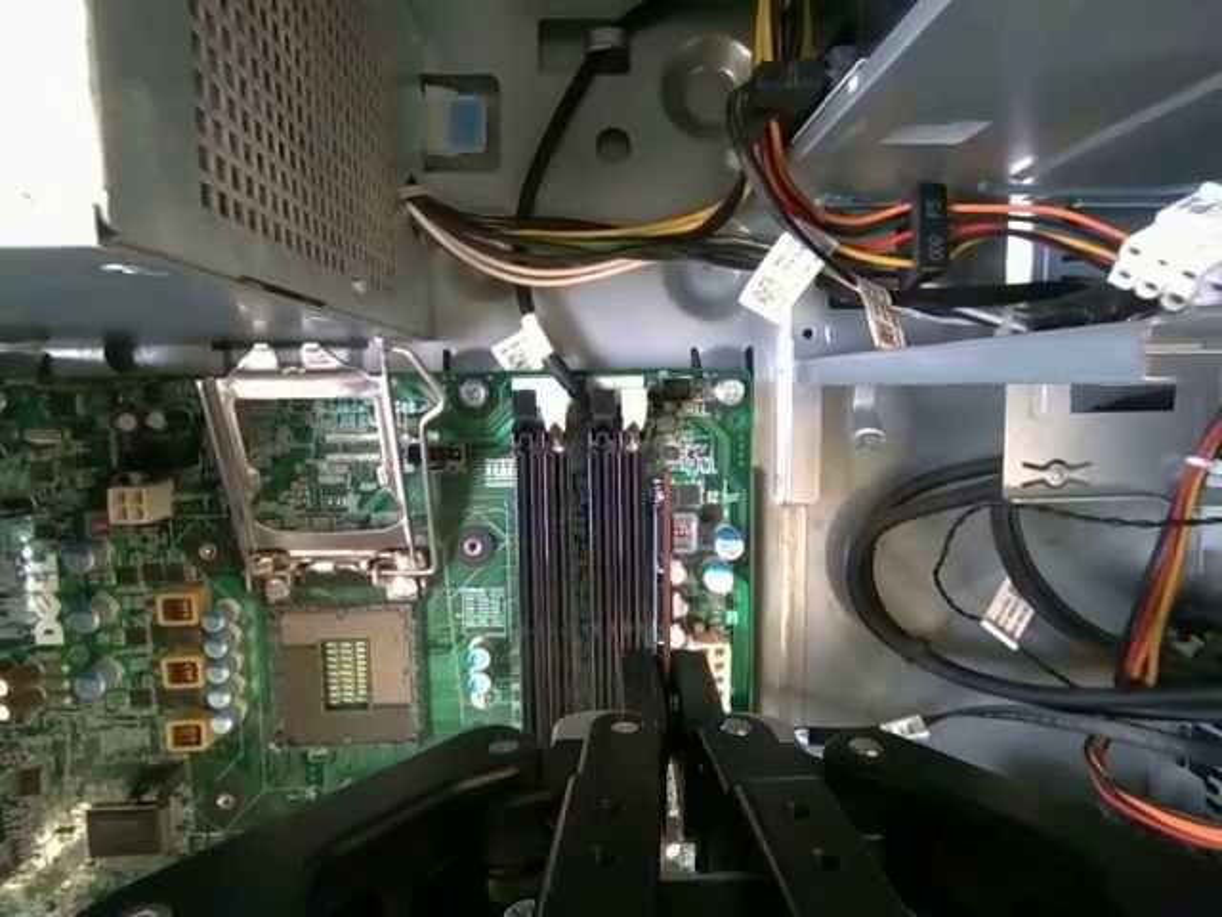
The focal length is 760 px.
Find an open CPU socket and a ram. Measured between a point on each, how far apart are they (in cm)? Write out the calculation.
Open CPU socket: pixel (346, 669), depth ≈ 21.7 cm
Ram: pixel (663, 575), depth ≈ 21.1 cm
Offset in the image plane ≈ 9.5 cm
Depth offset = 21.7 − 21.1 = 0.6 cm
Distance = √(offset in the image plane² + depth offset²) = √(9.5² + 0.6²) = 9.5 cm
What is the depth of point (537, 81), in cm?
21.2
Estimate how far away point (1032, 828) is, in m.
0.086
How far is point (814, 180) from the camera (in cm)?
18.4
